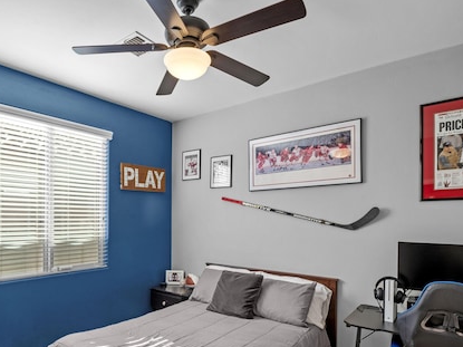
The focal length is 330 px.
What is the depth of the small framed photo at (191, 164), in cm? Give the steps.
Edges: (191, 150), (191, 180)
Real span ≈ 37.8 cm
Apparent span = 180 - 150 = 30 px
Distance = focal length * real span / apparent span = 330 * 37.8 / 30 = 415.8 cm
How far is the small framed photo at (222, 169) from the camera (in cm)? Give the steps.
Edges: (220, 155), (220, 188)
Real span ≈ 38.3 cm
Apparent span = 188 - 155 = 33 px
Distance = focal length * real span / apparent span = 330 * 38.3 / 33 = 383.0 cm
